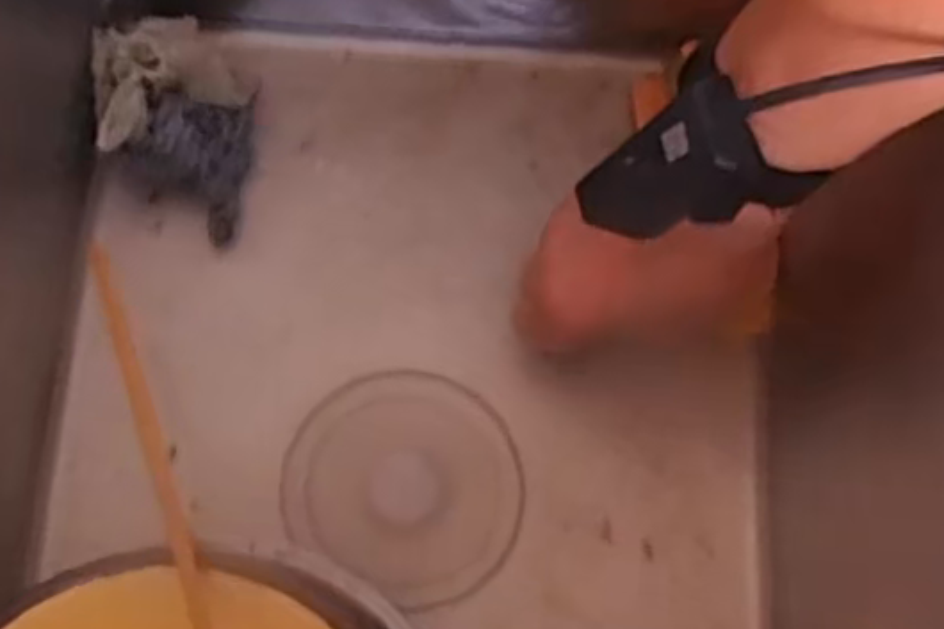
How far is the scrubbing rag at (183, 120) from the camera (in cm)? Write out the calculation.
Edge pixels: (214, 49), (215, 248)
Actual size ≈ 9.8 cm
Size in the image = √((215 − 214)² + (248 − 49)²) = 199 px
Focal length ≈ 1140 px
Distance from the camera = focal length × actual size ÷ size in the image = 1140 × 9.8 ÷ 199 = 56.1 cm
